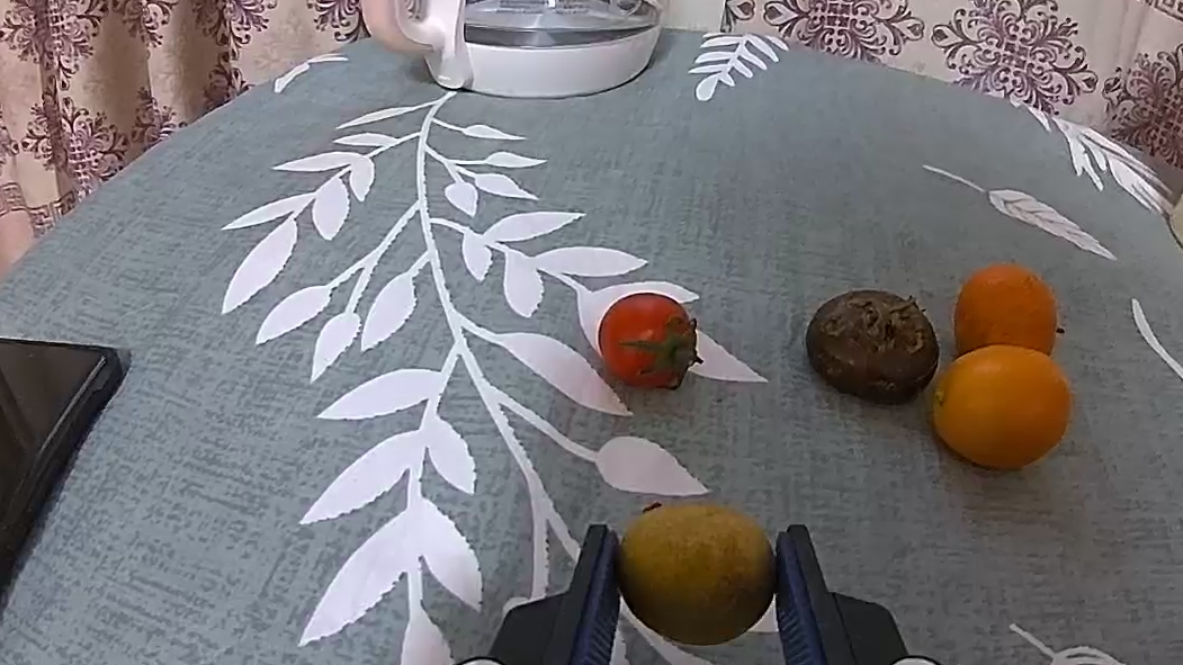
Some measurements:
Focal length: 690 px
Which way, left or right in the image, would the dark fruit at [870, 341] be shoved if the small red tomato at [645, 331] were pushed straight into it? Right
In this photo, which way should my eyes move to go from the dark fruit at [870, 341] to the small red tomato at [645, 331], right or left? Left
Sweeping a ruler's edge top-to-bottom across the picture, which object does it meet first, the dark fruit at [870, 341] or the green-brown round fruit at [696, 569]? The dark fruit
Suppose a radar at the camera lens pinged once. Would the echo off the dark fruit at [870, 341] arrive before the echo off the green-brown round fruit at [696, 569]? No
